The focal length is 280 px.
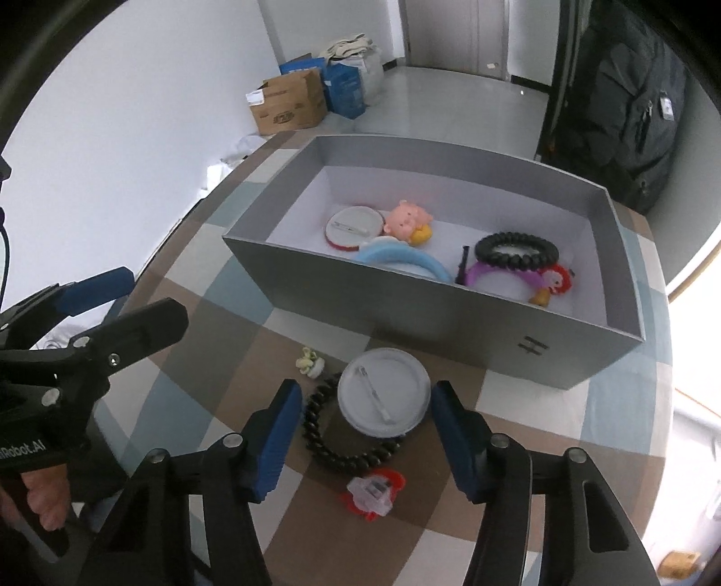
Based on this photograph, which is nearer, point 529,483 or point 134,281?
point 529,483

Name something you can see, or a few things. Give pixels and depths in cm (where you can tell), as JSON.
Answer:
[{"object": "white round pin badge", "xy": [383, 391], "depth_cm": 12.0}, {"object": "black bead bracelet", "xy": [516, 250]}, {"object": "red clip", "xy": [373, 491], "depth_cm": 9.9}, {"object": "grey open box", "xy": [504, 325], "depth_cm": 9.0}, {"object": "pink pig charm", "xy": [408, 217], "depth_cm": 15.5}, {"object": "small cream flower", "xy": [310, 362], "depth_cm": 13.6}]

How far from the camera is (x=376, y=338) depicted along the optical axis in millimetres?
146

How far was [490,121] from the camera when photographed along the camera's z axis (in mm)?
1037

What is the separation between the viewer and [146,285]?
0.195 m

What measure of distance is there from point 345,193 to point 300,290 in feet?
0.313

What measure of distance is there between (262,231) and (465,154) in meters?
0.119

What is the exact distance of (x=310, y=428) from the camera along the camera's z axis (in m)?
0.122

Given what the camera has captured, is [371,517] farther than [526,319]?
Yes

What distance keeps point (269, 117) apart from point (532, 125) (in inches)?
50.46

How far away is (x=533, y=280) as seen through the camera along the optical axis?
0.457 feet

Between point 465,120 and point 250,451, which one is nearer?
point 250,451

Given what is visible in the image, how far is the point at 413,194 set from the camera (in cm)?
16.7

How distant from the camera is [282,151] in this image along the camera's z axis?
261 millimetres

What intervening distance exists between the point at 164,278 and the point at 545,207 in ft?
0.956

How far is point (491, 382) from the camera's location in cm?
12.6

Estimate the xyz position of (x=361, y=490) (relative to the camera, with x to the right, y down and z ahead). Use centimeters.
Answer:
(-0.3, 7.3, 9.8)

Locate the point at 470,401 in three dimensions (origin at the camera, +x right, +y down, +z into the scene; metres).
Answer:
(0.049, 0.043, 0.124)
